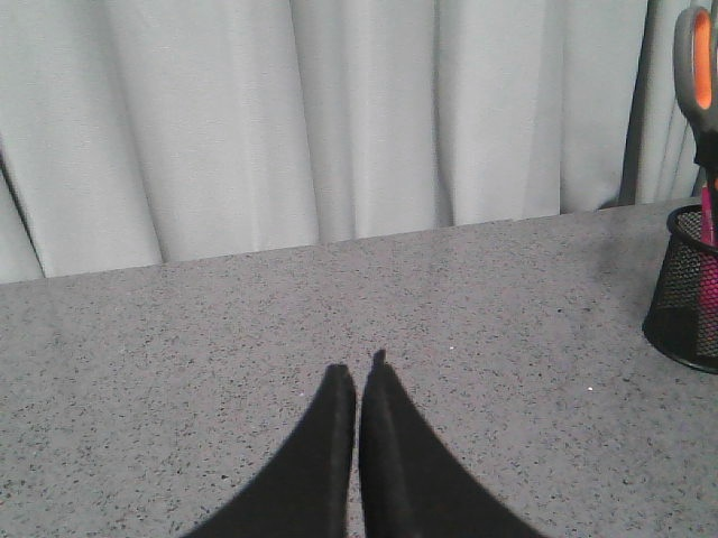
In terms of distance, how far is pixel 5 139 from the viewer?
0.46m

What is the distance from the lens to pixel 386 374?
10.5 centimetres

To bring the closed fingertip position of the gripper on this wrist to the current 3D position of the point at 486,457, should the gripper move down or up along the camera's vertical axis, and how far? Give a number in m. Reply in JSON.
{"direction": "down", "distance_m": 0.095}

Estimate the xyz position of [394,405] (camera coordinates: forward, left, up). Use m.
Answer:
(0.093, -0.006, -0.027)

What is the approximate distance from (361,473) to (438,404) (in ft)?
0.93

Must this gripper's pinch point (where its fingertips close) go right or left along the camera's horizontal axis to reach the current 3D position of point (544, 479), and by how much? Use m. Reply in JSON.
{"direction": "right", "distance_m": 0.107}

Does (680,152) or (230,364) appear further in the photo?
(680,152)

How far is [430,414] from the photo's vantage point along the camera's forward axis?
36.8 centimetres

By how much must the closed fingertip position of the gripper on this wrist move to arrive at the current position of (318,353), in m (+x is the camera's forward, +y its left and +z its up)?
(0.307, 0.031, -0.049)

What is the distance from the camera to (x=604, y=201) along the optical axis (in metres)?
0.70

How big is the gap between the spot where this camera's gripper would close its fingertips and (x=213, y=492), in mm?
243

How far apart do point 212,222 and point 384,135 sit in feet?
0.64

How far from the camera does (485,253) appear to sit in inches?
21.95

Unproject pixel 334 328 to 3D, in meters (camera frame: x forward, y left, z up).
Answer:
(0.449, 0.020, -0.067)

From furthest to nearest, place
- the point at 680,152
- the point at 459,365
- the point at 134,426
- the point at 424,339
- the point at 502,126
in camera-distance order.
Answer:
1. the point at 680,152
2. the point at 502,126
3. the point at 424,339
4. the point at 459,365
5. the point at 134,426

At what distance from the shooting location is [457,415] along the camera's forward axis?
36.7 cm

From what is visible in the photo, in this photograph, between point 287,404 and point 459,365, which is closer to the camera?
point 287,404

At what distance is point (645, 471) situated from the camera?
0.33m

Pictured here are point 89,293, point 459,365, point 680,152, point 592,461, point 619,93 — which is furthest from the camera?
point 680,152

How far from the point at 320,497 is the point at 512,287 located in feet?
1.50

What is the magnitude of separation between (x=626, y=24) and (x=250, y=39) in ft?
1.30

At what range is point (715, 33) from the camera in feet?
1.17

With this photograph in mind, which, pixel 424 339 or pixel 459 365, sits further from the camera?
pixel 424 339

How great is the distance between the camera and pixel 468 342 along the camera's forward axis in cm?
43.3

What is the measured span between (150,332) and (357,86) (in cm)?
28.4

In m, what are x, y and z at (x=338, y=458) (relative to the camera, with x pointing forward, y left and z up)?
(0.077, 0.003, -0.029)

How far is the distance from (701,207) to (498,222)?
224 millimetres
